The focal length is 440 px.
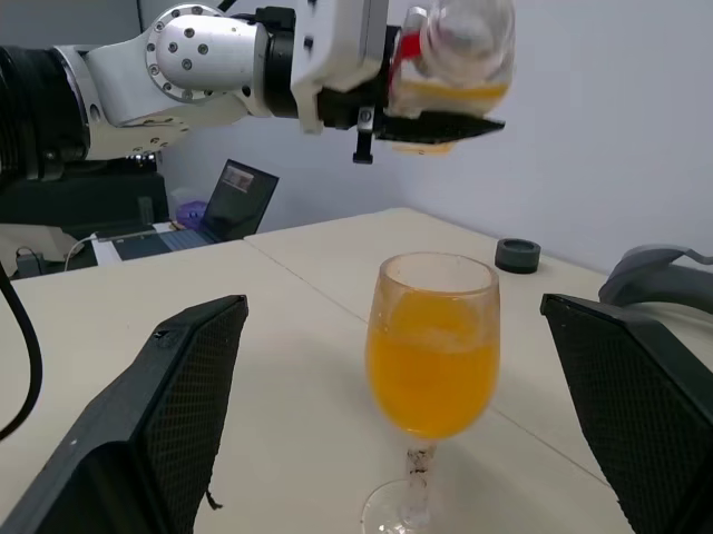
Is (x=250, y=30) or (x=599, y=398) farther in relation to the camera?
(x=250, y=30)

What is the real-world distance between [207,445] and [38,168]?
24.1cm

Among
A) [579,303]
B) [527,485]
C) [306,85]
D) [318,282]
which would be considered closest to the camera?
[579,303]

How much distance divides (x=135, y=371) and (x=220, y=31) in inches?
9.10

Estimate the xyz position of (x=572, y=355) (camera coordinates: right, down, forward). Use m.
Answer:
(0.046, 0.018, 0.091)

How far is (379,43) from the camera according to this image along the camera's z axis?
0.20 meters

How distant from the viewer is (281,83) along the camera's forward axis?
0.818 ft

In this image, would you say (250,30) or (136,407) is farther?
(250,30)

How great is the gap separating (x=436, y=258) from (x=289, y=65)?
13.6 centimetres

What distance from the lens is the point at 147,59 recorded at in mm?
245

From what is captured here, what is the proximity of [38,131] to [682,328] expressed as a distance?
0.67 m

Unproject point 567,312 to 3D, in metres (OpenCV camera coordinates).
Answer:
(0.046, 0.010, 0.092)

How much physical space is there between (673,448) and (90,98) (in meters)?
0.29

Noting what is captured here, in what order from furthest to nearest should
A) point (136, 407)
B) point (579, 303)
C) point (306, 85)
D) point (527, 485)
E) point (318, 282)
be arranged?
1. point (318, 282)
2. point (527, 485)
3. point (306, 85)
4. point (579, 303)
5. point (136, 407)

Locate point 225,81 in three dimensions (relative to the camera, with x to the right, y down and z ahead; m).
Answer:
(-0.071, -0.106, 0.248)

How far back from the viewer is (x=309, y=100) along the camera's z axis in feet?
0.78

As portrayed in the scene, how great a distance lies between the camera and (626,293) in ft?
1.75

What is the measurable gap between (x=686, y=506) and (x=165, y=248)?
1067mm

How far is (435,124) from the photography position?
0.24m

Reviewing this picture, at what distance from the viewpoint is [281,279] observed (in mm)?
626

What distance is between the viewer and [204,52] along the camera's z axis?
24.3 cm

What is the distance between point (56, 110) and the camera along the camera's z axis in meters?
0.23

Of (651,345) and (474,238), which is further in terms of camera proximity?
(474,238)
